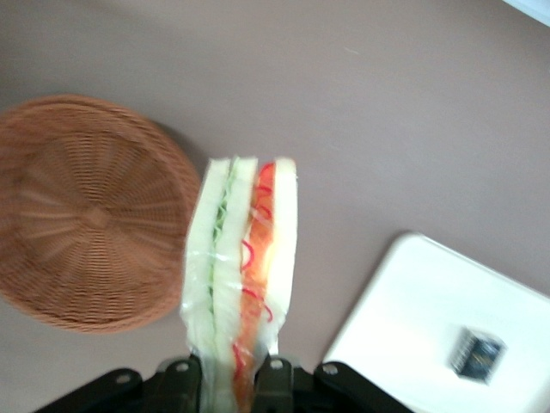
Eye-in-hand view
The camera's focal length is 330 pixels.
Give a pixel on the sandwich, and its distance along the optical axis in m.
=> (241, 275), 0.13 m
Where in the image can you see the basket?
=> (87, 211)
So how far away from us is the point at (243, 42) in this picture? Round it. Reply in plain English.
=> Roughly 0.41 m.
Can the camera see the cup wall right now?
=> no
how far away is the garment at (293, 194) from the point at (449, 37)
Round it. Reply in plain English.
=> I don't see any garment in this image.
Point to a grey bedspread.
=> I don't see any grey bedspread in this image.
